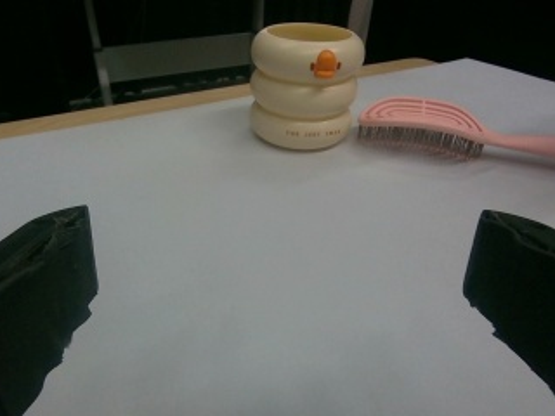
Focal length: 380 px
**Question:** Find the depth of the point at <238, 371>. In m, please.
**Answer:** The point at <238, 371> sits about 0.181 metres away.

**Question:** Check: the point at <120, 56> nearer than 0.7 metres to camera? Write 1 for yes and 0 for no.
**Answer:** 0

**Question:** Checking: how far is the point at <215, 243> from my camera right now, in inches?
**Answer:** Roughly 10.0 inches.

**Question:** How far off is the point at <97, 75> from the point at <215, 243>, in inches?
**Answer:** ~63.1 inches

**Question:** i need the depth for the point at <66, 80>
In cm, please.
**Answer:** The point at <66, 80> sits about 160.6 centimetres away.

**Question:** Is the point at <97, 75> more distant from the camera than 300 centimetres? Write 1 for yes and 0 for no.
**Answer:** 0

